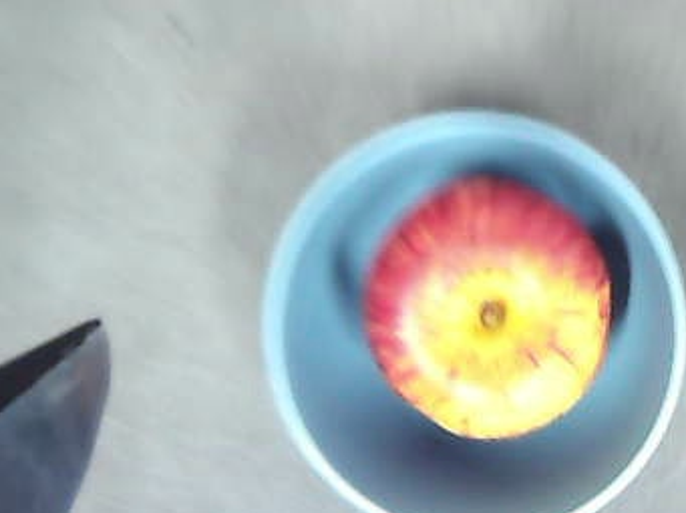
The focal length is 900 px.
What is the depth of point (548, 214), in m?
0.282
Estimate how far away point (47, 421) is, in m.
0.094
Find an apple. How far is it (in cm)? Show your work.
Location: (489, 290)
Edge pixels: (402, 220), (579, 397)
Span in the image = √((579 - 402)² + (397 - 220)²) = 250 px
Real span ≈ 7.6 cm
Distance from the camera = focal length · real span / span in the image = 900 · 7.6 / 250 = 27.4 cm
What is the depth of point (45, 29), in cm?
36.9
